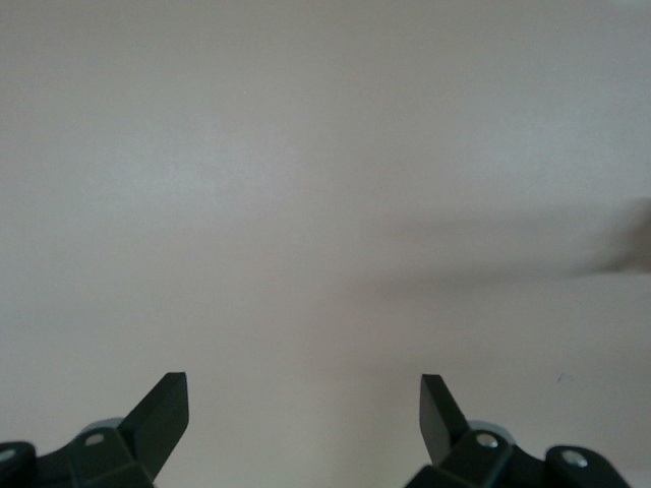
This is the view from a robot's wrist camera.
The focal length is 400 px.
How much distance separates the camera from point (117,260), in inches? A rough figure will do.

About 25 in

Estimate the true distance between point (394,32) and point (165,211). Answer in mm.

About 437 mm

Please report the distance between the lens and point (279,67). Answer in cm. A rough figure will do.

About 58 cm

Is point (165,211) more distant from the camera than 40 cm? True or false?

True

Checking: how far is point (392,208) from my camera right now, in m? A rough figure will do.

About 0.61 m

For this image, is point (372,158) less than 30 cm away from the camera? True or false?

False

